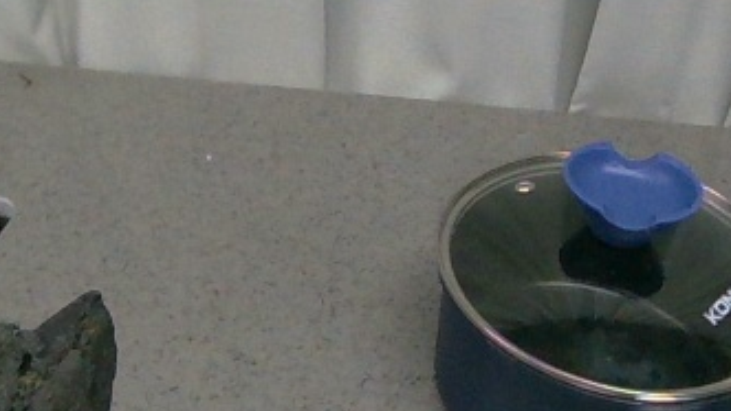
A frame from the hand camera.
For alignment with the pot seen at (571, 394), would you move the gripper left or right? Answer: right
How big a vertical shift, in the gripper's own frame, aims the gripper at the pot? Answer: down by 191 mm
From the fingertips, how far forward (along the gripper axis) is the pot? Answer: 182 mm
